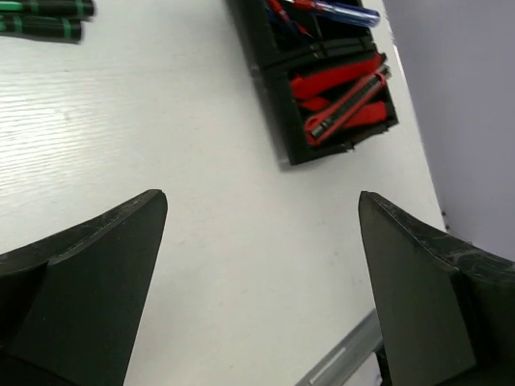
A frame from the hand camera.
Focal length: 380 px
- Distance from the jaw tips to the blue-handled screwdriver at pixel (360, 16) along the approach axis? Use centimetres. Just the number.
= 38.5
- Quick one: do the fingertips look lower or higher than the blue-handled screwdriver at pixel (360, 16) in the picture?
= Lower
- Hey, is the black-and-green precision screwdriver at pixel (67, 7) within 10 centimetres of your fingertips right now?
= No
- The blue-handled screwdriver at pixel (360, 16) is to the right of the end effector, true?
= Yes
